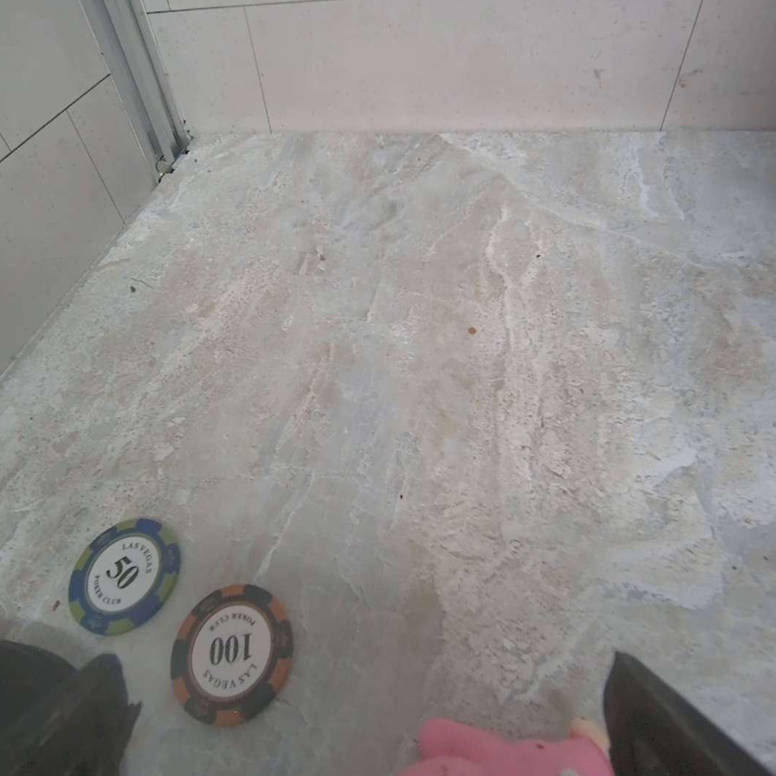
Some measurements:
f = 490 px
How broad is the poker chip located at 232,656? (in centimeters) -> 3.9 centimeters.
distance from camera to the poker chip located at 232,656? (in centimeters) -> 15.8 centimeters.
